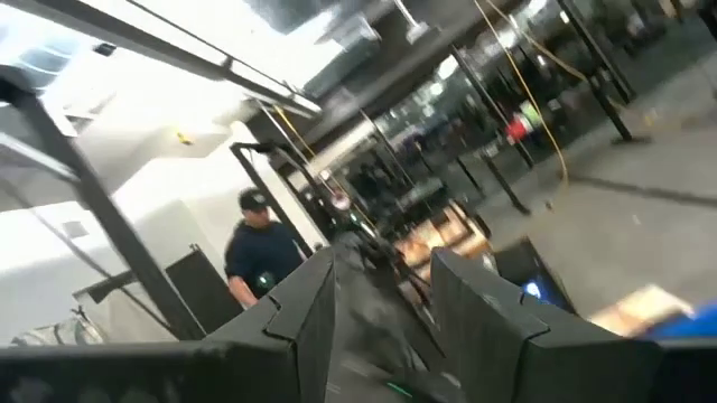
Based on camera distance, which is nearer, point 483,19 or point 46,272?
point 46,272

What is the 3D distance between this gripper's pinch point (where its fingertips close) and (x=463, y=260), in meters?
0.023

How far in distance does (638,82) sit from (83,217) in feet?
20.329

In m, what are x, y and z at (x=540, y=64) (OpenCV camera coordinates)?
(2.225, -1.631, 4.372)

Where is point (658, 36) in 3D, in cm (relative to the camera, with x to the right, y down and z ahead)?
(342.0, -184.6, 408.7)

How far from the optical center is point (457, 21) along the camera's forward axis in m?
4.517

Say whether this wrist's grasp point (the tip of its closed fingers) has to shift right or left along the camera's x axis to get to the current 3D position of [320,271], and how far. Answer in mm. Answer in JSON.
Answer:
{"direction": "left", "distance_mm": 19}

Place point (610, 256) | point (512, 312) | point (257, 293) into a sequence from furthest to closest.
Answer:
1. point (610, 256)
2. point (257, 293)
3. point (512, 312)

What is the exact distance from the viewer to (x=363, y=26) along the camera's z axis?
393.8 cm

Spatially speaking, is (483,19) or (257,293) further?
(483,19)

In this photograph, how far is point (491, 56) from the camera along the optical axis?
14.731ft

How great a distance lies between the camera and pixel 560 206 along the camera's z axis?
357.4cm

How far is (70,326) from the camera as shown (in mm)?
2444

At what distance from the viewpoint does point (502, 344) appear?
0.068 m

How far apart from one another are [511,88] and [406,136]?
4.606ft

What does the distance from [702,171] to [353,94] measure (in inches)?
144.57

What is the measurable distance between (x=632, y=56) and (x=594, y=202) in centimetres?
222.9

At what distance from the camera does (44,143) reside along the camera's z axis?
2.138ft

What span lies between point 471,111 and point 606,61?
1.592 meters

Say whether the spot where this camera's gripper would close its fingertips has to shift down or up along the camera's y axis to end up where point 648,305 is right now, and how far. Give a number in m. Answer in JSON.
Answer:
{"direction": "down", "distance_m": 0.182}

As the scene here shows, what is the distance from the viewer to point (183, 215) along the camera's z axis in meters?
3.865

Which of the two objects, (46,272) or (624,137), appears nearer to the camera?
(46,272)

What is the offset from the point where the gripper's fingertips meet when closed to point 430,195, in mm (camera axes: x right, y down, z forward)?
(636, -55, 3066)

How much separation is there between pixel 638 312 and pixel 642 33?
16.001 feet

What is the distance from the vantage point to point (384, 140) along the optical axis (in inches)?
193.64

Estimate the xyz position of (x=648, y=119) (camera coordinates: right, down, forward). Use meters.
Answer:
(3.172, -0.872, 3.920)

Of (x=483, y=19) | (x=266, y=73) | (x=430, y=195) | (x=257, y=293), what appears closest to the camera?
(x=257, y=293)
